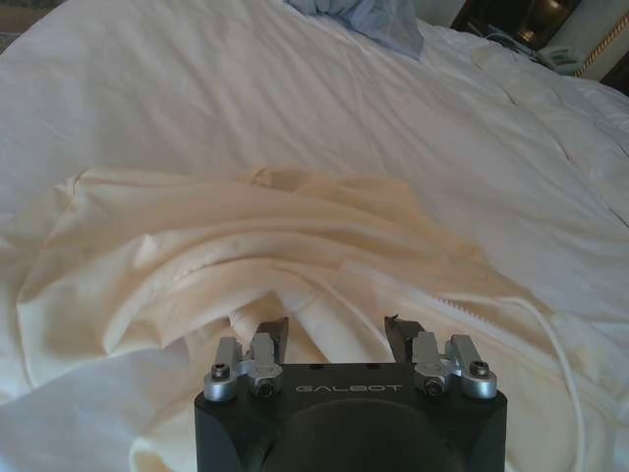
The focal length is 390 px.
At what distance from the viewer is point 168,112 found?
1.345 feet

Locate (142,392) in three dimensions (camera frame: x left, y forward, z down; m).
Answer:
(0.102, 0.225, 0.089)

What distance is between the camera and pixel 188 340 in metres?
0.253

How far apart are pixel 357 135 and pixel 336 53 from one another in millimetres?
273

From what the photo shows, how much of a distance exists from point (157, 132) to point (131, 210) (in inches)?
4.90

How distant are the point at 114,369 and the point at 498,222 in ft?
1.733

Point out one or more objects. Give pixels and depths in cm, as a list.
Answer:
- clothes (246, 256): 25.0 cm

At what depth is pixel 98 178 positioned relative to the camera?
30.3 centimetres

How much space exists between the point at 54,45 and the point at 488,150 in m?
0.696

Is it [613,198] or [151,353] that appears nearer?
[151,353]

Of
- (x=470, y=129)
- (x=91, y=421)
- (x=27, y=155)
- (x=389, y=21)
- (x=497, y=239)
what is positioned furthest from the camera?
(x=389, y=21)

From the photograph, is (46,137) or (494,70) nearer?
(46,137)

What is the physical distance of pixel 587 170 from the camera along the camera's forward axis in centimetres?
89.0

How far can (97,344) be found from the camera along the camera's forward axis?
0.220 metres

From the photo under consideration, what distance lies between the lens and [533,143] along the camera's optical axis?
34.39 inches

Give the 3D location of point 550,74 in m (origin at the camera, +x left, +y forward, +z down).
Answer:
(-0.908, 1.489, -0.649)

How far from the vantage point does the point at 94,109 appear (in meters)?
0.356

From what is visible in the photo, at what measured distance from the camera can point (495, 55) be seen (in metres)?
1.349
